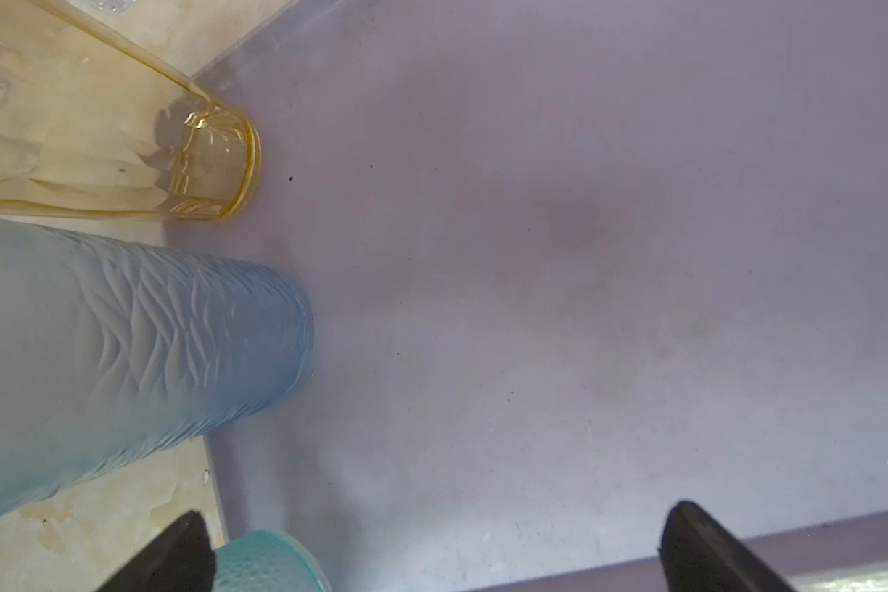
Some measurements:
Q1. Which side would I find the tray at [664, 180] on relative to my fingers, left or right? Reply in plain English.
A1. The tray at [664, 180] lies to the gripper's right.

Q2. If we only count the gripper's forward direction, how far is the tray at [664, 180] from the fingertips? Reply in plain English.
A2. Measured along the approach axis, the fingertips are short of the tray at [664, 180] by 0.108 m.

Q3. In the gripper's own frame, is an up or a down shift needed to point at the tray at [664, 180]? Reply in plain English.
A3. In the gripper frame, the vertical direction toward the tray at [664, 180] is up.

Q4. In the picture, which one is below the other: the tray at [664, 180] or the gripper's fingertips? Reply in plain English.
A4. The gripper's fingertips appear below the tray at [664, 180] in the picture.

